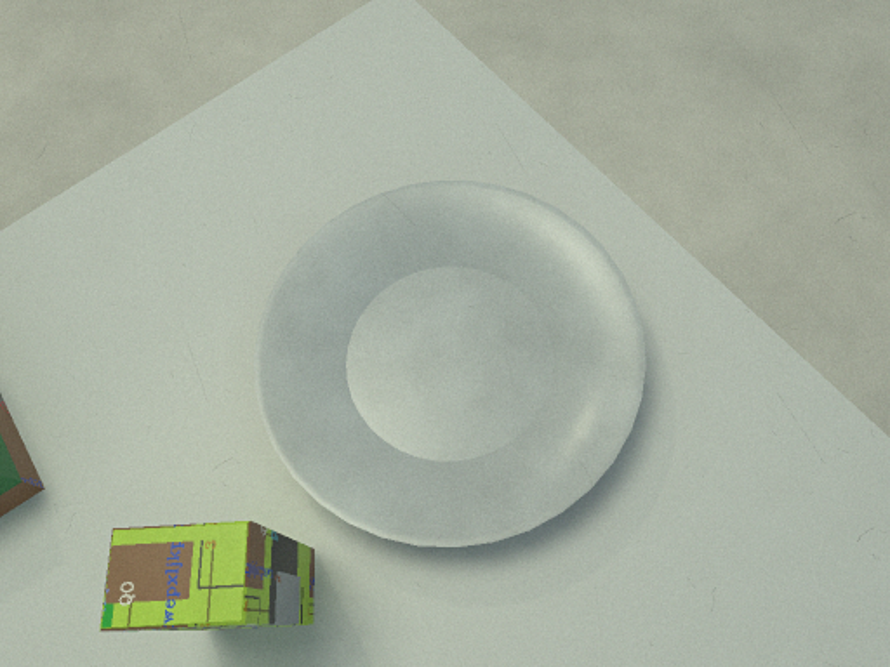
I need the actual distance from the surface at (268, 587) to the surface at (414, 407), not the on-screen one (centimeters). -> 9.0 centimeters.
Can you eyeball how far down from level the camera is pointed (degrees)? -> 67°.
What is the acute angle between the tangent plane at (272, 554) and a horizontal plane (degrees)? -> 90°.
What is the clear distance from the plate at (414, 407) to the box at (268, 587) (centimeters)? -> 1.3 centimeters.
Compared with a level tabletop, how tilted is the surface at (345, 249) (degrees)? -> 26°.
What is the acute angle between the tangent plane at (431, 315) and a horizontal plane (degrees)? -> 0°.
